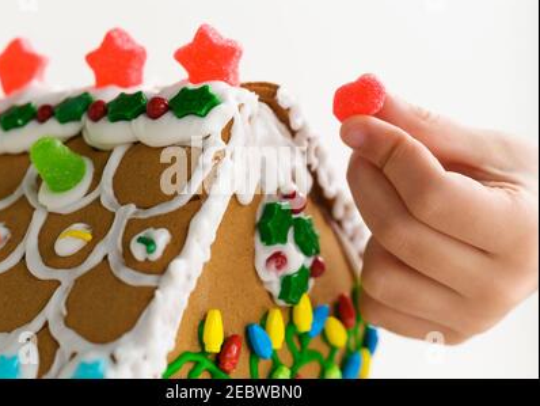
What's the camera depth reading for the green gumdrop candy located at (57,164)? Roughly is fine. About 46 cm from the camera.
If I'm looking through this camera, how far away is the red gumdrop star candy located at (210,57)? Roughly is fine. About 46 cm.
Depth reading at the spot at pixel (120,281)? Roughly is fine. Close to 42 cm.
